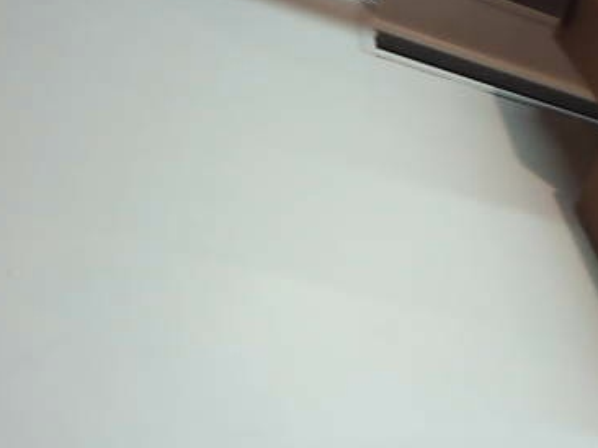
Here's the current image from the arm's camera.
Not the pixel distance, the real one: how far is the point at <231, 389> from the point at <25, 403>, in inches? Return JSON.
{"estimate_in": 2.8}
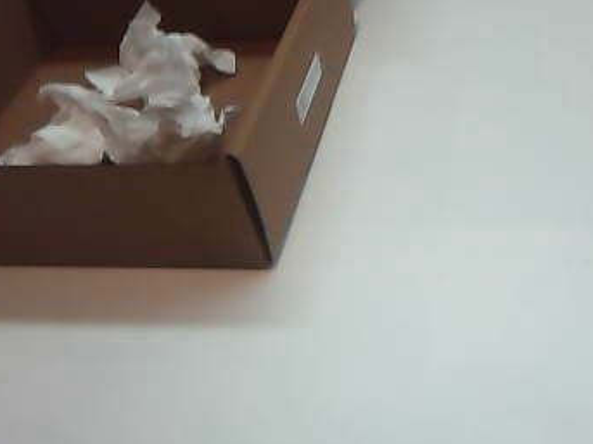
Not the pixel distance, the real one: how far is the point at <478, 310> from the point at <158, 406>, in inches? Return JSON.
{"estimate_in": 5.0}
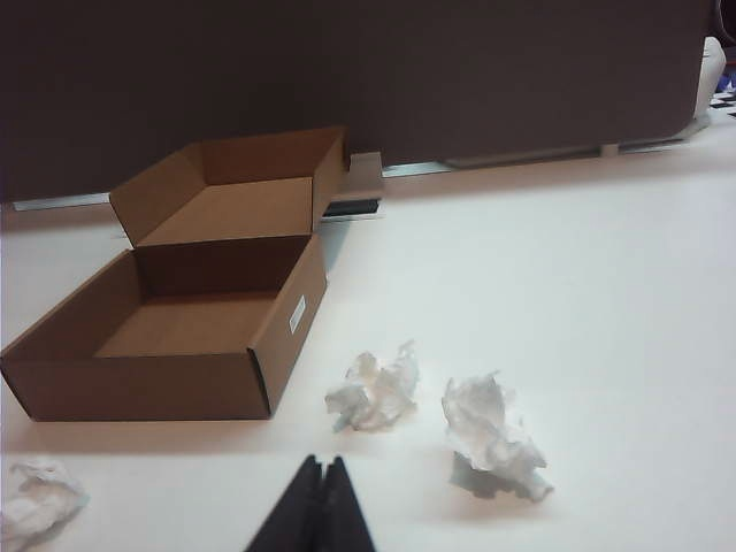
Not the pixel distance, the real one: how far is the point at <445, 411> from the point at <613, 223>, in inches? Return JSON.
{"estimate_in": 13.5}
